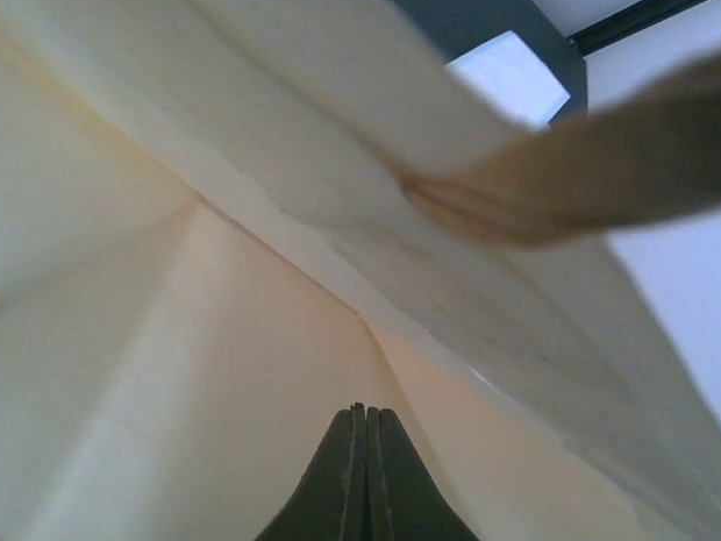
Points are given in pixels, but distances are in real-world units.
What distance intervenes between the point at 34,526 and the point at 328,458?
0.200m

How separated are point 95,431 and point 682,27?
0.845m

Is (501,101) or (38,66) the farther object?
(501,101)

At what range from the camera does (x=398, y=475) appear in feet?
0.218

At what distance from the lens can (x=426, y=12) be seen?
444mm

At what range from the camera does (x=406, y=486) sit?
0.063 m

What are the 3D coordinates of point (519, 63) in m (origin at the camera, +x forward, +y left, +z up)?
(0.507, -0.176, 0.230)

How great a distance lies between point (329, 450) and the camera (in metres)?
0.074

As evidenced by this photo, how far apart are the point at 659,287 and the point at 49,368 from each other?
66.8cm

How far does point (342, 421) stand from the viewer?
0.281 feet

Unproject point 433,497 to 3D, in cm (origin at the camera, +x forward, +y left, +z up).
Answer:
(6.1, -1.0, -3.1)

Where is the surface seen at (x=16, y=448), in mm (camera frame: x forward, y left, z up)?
(192, 149, -77)

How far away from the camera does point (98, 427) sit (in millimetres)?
211

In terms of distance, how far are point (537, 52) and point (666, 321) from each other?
1.276ft

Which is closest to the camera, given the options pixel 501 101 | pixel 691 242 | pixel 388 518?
pixel 388 518

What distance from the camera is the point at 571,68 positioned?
0.675 m

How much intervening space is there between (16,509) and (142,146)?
18.2cm

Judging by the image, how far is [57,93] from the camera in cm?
22.5

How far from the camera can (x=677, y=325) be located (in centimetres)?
57.7

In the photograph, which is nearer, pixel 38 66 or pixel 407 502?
pixel 407 502

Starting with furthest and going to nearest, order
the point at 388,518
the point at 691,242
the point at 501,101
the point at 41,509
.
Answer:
the point at 691,242, the point at 501,101, the point at 41,509, the point at 388,518

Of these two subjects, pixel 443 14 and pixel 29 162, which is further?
pixel 443 14
